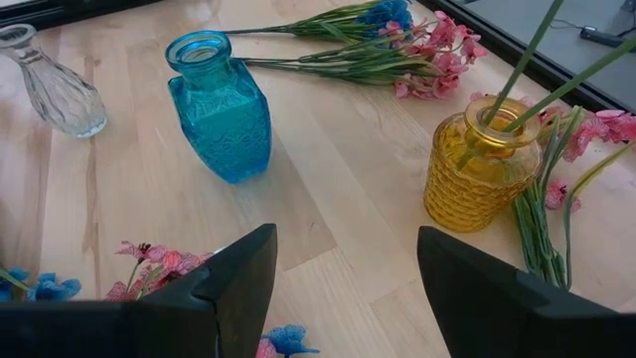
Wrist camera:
Between the surface at column 516, row 308 and the surface at column 51, row 119, the lens is nearest to the surface at column 516, row 308.
From the lens, the surface at column 379, row 43 is about 38.8 centimeters away.
Taking depth into account, the surface at column 449, row 244 and the surface at column 87, row 208 are 33.6 centimeters apart.
A string stretched from the surface at column 59, row 42 to the surface at column 51, row 119 would measure 26.2 centimeters.
In this image, the depth of the surface at column 59, row 42 is roughly 49.9 centimeters.
Comparing the surface at column 262, row 154 with the surface at column 449, row 244, the nearer to the camera is the surface at column 449, row 244.
The straight-line distance between the surface at column 262, row 154 and the surface at column 379, row 43 is 21.5 centimeters.
The camera is separated from the surface at column 87, row 208 by 30.3 centimeters.
